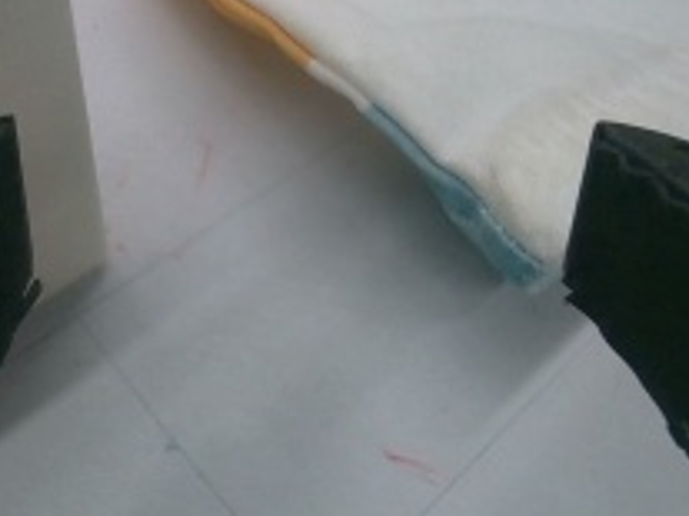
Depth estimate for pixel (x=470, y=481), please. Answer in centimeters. Around 18.2 cm
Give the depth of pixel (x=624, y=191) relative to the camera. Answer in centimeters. Around 9.5 cm
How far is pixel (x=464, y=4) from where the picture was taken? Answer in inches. Around 9.3 in
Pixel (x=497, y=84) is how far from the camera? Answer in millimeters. Around 205 mm
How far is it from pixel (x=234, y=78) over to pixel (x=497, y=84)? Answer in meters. Around 0.085 m
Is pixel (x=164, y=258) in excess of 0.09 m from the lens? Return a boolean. True
